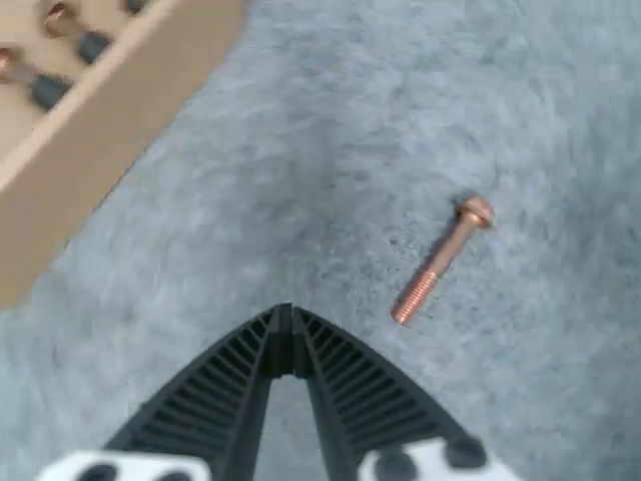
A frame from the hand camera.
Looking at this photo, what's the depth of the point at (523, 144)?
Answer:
Approx. 10.0 inches
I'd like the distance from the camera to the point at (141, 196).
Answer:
Approx. 9.1 inches
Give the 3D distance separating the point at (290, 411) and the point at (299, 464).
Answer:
Approx. 1.0 inches
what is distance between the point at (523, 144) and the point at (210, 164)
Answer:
Approx. 6.8 inches
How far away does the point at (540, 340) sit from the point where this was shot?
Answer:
Approx. 9.3 inches
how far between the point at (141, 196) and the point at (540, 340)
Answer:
Approx. 8.6 inches
